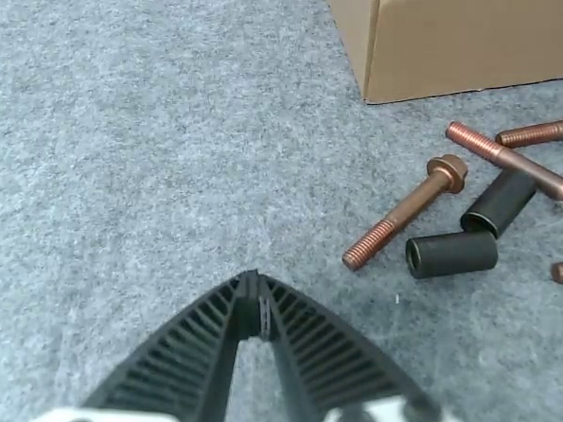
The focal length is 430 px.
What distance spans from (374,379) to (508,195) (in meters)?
0.141

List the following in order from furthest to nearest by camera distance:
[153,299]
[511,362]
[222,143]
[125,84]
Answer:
[125,84], [222,143], [153,299], [511,362]

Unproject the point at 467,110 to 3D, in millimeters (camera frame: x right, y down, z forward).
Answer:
(104, -56, 239)

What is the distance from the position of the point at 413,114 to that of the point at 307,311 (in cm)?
16.7

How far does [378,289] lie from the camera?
18.7cm

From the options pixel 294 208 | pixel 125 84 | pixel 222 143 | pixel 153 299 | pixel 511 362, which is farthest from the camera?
pixel 125 84

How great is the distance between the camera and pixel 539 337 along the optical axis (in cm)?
17.4

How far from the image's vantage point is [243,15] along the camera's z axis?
11.60 inches

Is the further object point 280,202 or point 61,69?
point 61,69

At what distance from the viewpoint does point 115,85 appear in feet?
0.865

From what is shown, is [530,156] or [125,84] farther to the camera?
[125,84]

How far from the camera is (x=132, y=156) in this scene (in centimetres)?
23.4

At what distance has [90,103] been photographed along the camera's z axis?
257 millimetres

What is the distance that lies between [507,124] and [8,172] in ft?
0.892

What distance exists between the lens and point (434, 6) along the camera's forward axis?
0.636 feet

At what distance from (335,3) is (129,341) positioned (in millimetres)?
231

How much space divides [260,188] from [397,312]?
8.9 cm

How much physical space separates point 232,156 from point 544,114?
0.173 metres

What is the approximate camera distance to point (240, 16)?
0.294 meters

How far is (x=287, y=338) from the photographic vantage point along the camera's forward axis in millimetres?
99

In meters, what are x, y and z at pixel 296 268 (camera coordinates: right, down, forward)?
(0.007, 0.026, 0.195)

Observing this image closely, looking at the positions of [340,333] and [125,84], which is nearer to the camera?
[340,333]

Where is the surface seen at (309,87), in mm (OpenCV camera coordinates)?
(17, -74, 255)
